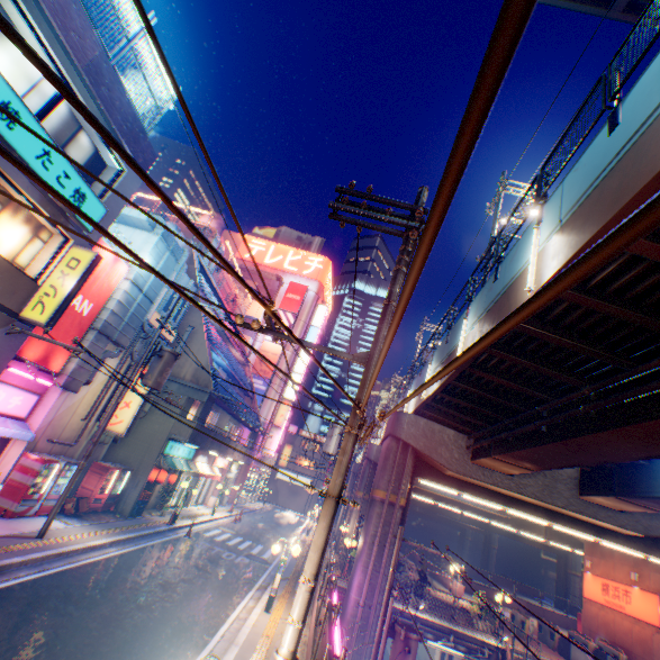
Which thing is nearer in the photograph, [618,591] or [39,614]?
[39,614]

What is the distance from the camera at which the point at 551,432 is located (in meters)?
11.8

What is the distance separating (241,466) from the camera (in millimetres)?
39741

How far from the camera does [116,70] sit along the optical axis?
10.7m

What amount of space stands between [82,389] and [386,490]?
14.8 m

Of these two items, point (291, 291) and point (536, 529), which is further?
point (291, 291)

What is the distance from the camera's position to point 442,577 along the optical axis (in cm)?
3141

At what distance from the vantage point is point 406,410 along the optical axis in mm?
21540

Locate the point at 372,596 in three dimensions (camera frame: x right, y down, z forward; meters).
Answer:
(1.99, 12.33, 16.64)

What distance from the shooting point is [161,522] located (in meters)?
19.7

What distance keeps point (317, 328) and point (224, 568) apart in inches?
1342

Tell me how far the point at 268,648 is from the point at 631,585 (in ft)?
80.7

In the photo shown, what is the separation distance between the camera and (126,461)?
19783 millimetres

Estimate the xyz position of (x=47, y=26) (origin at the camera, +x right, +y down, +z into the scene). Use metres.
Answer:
(-6.61, -7.12, 8.57)

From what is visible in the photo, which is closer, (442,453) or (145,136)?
(145,136)

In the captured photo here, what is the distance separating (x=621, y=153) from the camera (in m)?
5.87

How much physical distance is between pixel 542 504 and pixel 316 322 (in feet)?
113

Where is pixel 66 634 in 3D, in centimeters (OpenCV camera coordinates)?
(-568, 658, 791)

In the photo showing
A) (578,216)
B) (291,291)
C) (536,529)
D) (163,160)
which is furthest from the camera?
(163,160)

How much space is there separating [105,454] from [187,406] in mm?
4714

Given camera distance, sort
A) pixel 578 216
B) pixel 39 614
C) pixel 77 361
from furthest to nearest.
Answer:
pixel 77 361 → pixel 39 614 → pixel 578 216

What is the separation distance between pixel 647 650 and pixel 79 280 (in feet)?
109

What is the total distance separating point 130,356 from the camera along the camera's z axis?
58.9 ft
